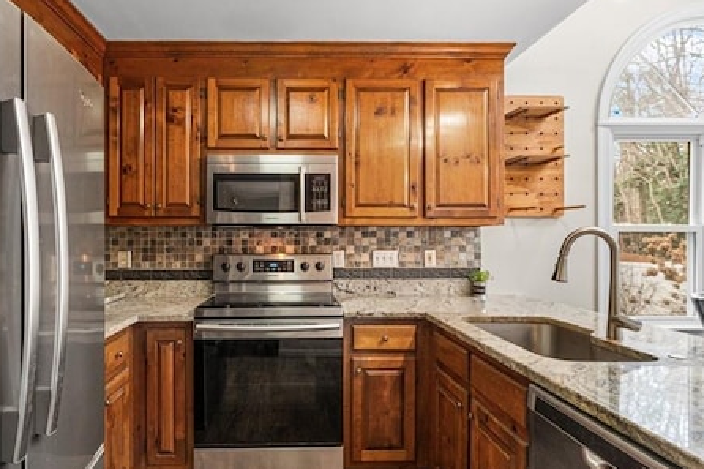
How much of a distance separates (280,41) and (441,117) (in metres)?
1.03

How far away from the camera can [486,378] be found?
6.14 feet

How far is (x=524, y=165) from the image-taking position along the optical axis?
3.43 metres

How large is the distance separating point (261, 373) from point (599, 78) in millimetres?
2942

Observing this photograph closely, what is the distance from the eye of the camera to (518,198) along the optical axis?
3417mm

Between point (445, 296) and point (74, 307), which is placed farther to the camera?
point (445, 296)

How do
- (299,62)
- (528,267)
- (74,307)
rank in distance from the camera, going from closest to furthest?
(74,307) < (299,62) < (528,267)

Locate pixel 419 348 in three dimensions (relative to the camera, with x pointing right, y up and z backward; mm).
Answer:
(340, -594, -2647)

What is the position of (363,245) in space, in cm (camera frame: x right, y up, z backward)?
(6, -7, -322)

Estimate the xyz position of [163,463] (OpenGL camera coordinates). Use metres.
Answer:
(-0.97, -1.17, -2.44)

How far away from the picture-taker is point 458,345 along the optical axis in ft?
7.24

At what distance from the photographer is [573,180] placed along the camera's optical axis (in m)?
3.52

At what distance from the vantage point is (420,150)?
3001 millimetres

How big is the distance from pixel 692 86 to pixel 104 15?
3823 millimetres

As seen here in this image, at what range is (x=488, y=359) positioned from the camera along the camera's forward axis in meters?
1.88

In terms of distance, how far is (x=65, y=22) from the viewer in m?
2.32

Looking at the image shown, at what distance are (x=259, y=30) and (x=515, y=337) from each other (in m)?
2.05

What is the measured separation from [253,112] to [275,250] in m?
0.85

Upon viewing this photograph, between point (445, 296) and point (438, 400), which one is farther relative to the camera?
point (445, 296)

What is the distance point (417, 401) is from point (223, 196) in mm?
1533

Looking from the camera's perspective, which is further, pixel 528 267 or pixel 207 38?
pixel 528 267

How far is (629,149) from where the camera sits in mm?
3675

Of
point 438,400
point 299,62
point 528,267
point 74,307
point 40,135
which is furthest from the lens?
point 528,267
